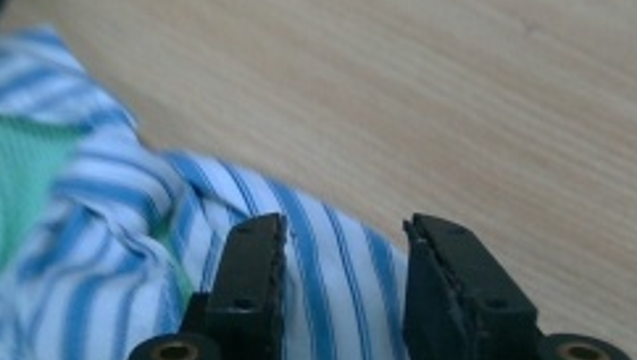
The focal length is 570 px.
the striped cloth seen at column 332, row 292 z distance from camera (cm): 9.5
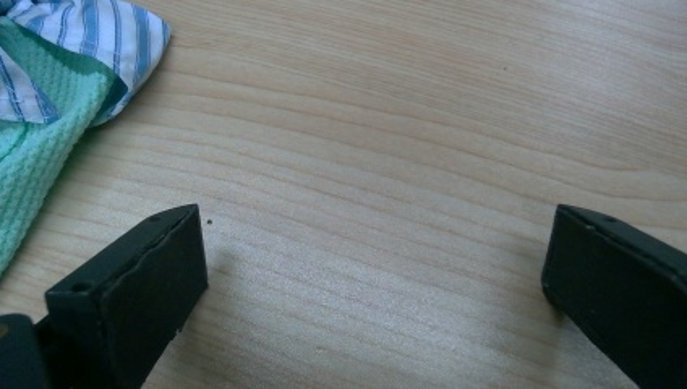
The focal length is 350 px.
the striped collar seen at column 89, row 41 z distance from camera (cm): 11.6
